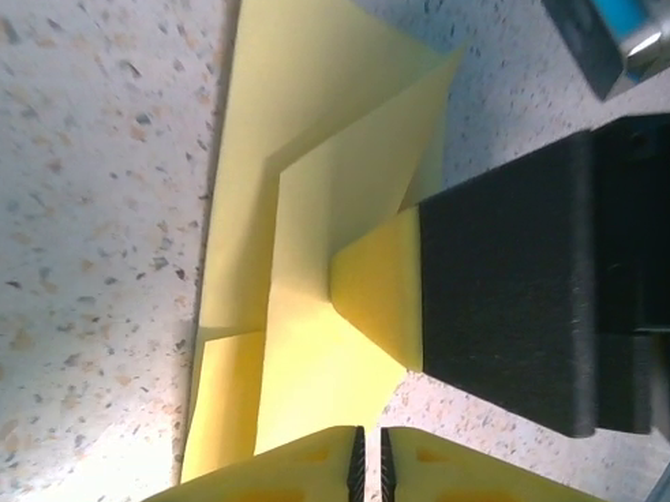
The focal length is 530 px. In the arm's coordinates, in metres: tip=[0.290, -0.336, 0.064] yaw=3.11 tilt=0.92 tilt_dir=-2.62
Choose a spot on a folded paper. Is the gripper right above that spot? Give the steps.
Folded paper: pixel (325, 203)
Where the gripper would land: (208, 390)
Error right in the image: about 0.036 m
Error up in the image: about 0.047 m
Image right, in the arm's axes = (cos(yaw), sin(yaw)) = (cos(3.11), sin(3.11)) = (-1.000, 0.032)
Image up, in the arm's axes = (-sin(yaw), cos(yaw)) = (-0.032, -1.000)
Move = error right * image right + error up * image up = 0.036 * (-1.000, 0.032) + 0.047 * (-0.032, -1.000) = (-0.038, -0.046) m
Target = tip + move = (0.290, -0.336) + (-0.038, -0.046) = (0.252, -0.382) m
Distance to move = sqrt((-0.038)^2 + (-0.046)^2) = 0.060 m
Lined up (within 0.02 m)? 0.060 >= 0.02, so no
